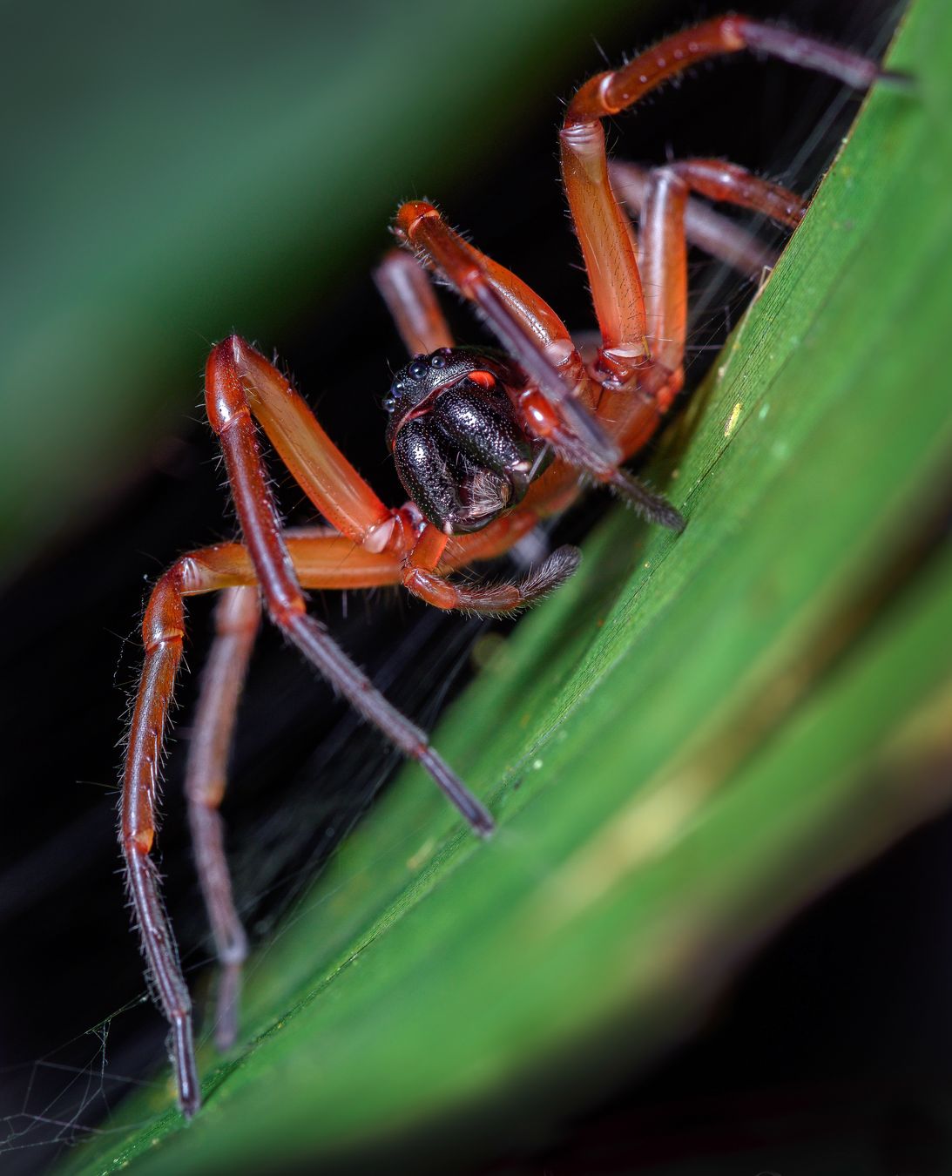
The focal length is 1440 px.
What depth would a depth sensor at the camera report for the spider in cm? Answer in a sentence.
In this image, the depth of the spider is roughly 3.5cm.
